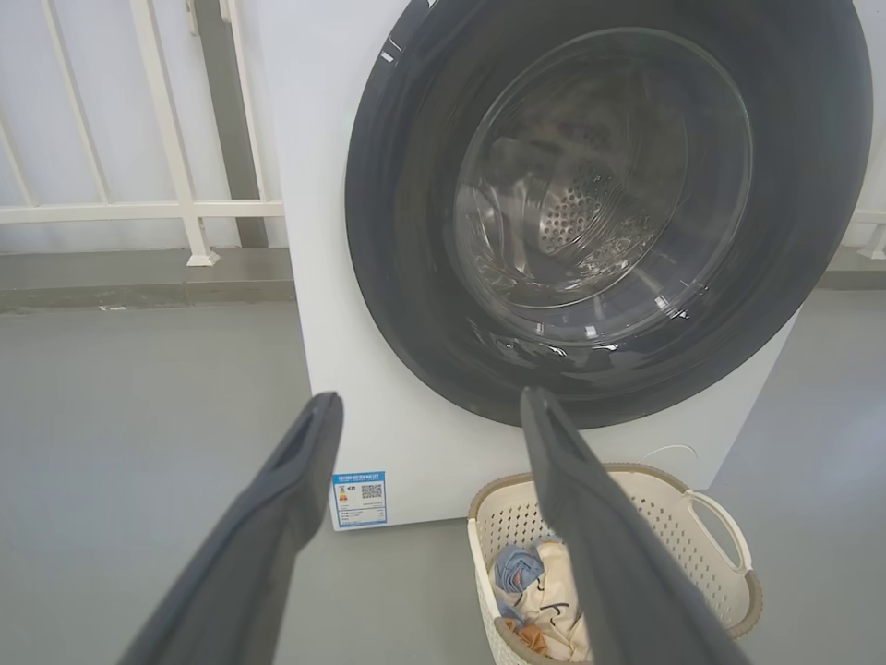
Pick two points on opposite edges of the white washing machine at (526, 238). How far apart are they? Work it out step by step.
Real size ≈ 51.7 cm
Edges: (293, 266), (854, 201)
Size in pixels = √((854 − 293)² + (266 − 201)²) = 565 px
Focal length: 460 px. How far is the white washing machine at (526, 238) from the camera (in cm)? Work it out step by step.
Depth = focal length × real size / size in pixels = 460 × 51.7 / 565 = 42.1 cm
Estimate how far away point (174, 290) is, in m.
1.07
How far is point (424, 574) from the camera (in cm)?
58.6
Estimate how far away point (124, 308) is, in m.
1.08
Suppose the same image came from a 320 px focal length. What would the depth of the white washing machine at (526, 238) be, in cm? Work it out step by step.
Depth = focal length × real size / size in pixels = 320 × 51.7 / 565 = 29.3 cm
